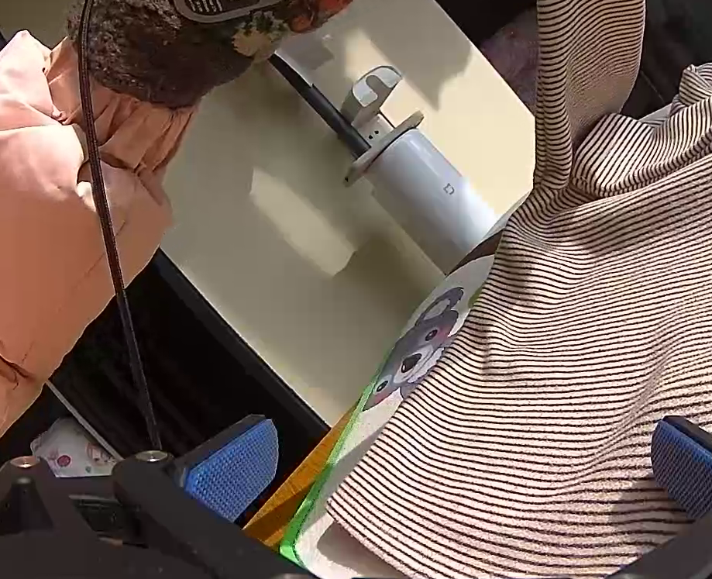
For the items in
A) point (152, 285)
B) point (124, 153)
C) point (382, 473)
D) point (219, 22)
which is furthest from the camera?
point (152, 285)

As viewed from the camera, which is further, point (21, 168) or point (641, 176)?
point (641, 176)

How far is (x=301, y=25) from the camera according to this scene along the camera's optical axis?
8.16 inches

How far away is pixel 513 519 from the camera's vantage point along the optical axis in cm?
18.3

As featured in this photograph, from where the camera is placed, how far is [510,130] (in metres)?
1.100

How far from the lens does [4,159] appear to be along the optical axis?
20.9 cm

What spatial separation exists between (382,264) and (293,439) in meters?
0.318

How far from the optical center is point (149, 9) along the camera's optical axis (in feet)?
0.647

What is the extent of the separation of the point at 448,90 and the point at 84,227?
0.954 m

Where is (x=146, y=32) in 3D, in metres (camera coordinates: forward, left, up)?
(0.201, 0.086, 0.098)

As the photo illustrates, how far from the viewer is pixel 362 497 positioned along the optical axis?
0.919 ft

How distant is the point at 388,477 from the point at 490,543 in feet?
0.337

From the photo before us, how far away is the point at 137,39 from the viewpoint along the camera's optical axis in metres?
0.203

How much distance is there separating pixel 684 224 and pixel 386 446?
0.192 meters

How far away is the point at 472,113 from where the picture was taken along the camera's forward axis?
107.9cm

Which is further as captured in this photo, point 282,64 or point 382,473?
point 282,64

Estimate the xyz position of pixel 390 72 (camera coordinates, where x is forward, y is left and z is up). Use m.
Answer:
(0.895, -0.048, 0.352)

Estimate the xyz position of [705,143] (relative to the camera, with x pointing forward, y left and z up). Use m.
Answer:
(0.260, -0.183, 0.079)

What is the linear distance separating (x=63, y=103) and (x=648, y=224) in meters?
0.290

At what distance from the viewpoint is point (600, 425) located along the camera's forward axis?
18.8 cm

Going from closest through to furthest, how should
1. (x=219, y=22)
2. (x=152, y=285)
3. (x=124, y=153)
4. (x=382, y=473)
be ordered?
(x=219, y=22) < (x=124, y=153) < (x=382, y=473) < (x=152, y=285)

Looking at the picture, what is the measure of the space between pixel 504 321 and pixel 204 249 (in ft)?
2.047

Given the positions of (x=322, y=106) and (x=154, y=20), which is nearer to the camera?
(x=154, y=20)
